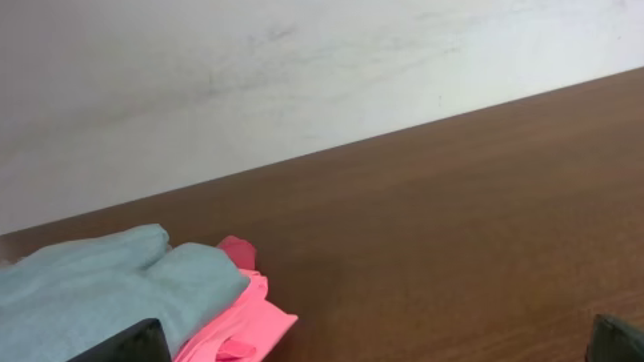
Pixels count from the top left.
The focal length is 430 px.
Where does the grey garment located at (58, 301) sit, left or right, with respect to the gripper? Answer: Left
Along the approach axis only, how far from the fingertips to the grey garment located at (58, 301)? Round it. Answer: About 11 centimeters
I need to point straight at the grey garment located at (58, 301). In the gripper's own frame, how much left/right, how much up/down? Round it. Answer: 18 centimeters left and 9 centimeters down
